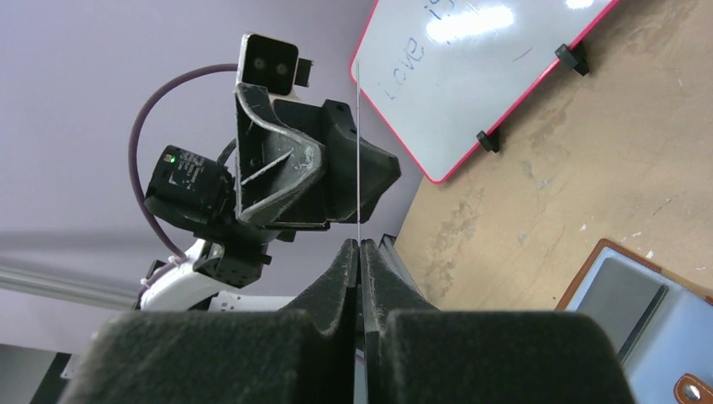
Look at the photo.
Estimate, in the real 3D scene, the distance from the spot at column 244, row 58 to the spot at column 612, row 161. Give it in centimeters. 35.7 cm
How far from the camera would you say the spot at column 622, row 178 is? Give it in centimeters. 34.5 cm
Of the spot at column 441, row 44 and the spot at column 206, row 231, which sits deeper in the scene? The spot at column 441, row 44
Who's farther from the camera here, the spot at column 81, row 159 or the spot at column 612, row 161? The spot at column 81, row 159
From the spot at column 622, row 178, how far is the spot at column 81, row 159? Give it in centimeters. 84.2 cm
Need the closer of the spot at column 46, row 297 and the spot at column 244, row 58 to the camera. The spot at column 244, row 58
